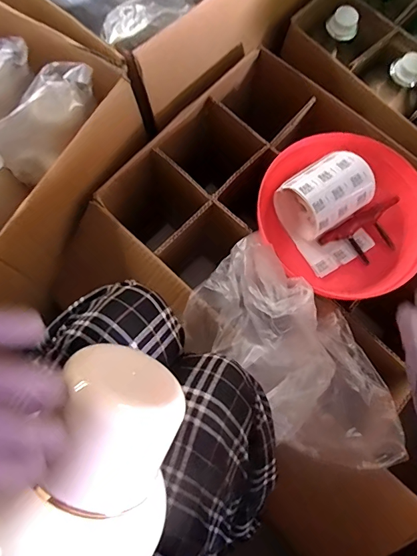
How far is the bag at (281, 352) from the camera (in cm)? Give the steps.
Edges: (214, 269), (399, 462)
Actual size across the view: about 32.4 cm
Size in the image = sqrt((399 - 214)^2 + (462 - 269)^2) = 267 px
Focal length: about 400 px
Depth = focal length * actual size / size in the image = 400 * 32.4 / 267 = 48.5 cm
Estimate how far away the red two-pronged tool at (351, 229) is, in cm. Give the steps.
Edges: (323, 245), (395, 197)
Actual size across the view: about 11.9 cm
Size in the image = sqrt((395 - 323)^2 + (245 - 197)^2) = 87 px
Depth = focal length * actual size / size in the image = 400 * 11.9 / 87 = 54.7 cm
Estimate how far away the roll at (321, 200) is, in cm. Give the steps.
Edges: (281, 222), (368, 164)
Actual size across the view: about 14.0 cm
Size in the image = sqrt((368 - 281)^2 + (222 - 164)^2) = 105 px
Depth = focal length * actual size / size in the image = 400 * 14.0 / 105 = 53.3 cm
